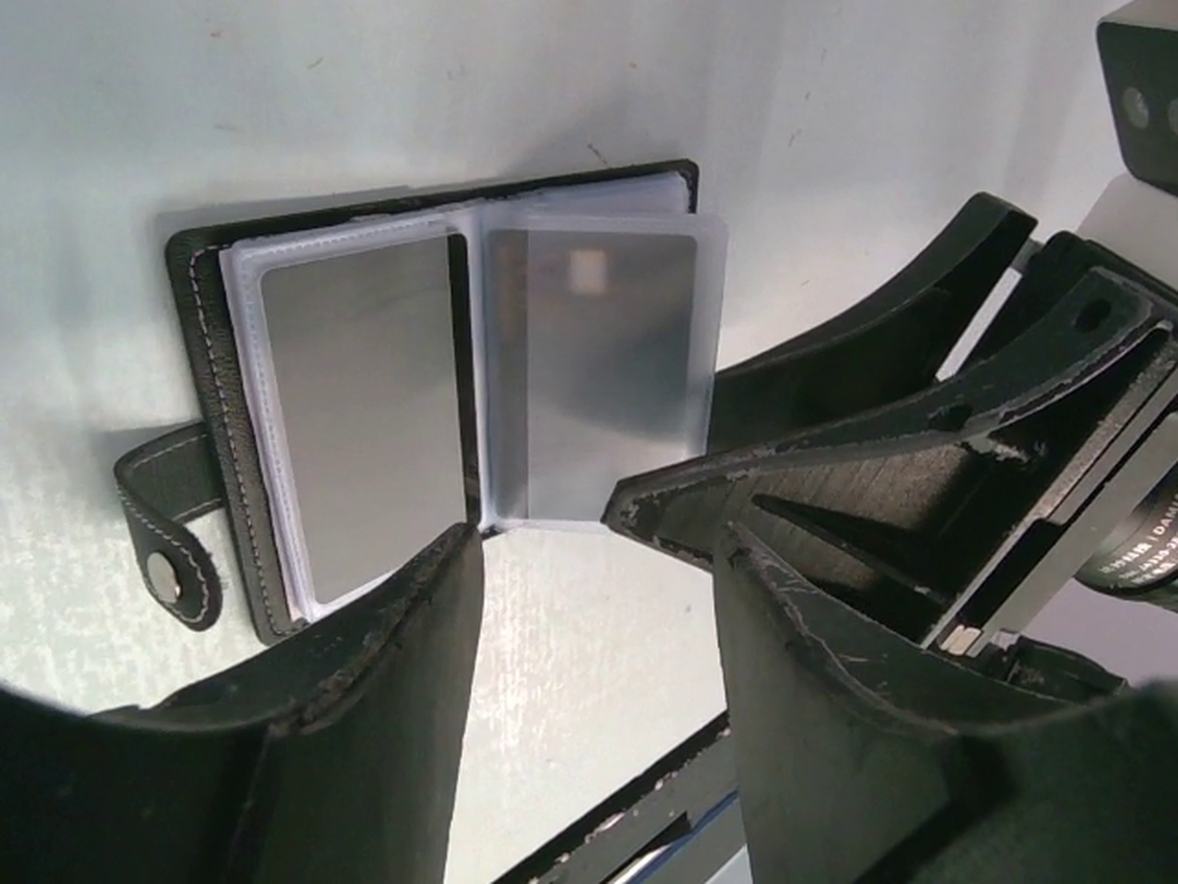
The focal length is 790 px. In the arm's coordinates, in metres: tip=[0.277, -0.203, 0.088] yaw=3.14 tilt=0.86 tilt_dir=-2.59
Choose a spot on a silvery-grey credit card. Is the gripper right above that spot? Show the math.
Silvery-grey credit card: pixel (367, 415)
Going straight down, the gripper lands at: (386, 420)
Gap right in the picture: about -0.005 m
Gap up in the picture: about 0.003 m
Picture right, in the arm's axes = (cos(yaw), sin(yaw)) = (cos(3.14), sin(3.14)) = (-1.000, 0.002)
Picture up, in the arm's axes = (-sin(yaw), cos(yaw)) = (-0.002, -1.000)
Move = gap right * picture right + gap up * picture up = -0.005 * (-1.000, 0.002) + 0.003 * (-0.002, -1.000) = (0.005, -0.003) m
Goal = tip + move = (0.277, -0.203) + (0.005, -0.003) = (0.282, -0.206) m
Length of the move = sqrt(0.005^2 + (-0.003)^2) = 0.006 m
Lined up (within 0.02 m)? 0.006 < 0.02, so yes
